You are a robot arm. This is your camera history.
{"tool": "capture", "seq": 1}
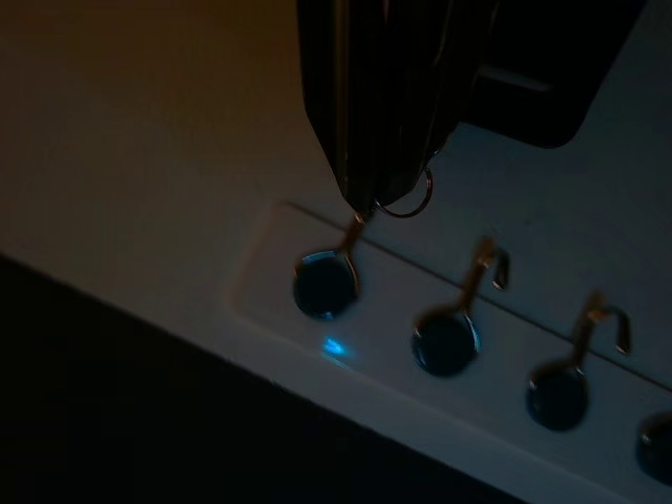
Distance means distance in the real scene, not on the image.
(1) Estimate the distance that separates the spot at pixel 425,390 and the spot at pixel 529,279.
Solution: About 50 mm, straight-line.
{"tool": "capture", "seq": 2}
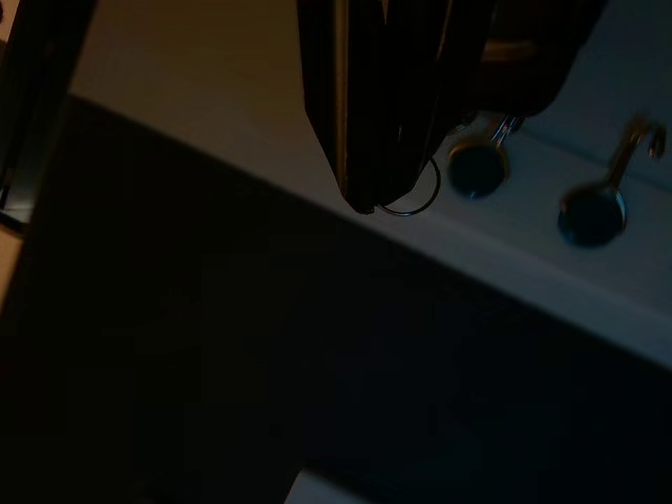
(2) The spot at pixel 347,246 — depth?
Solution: Estimated at 171 mm.
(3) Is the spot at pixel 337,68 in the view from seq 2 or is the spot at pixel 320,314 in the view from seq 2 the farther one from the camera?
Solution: Looks like the spot at pixel 320,314 in the view from seq 2.
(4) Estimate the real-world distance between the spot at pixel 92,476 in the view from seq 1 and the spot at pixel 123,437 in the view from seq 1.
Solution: approx 18 mm
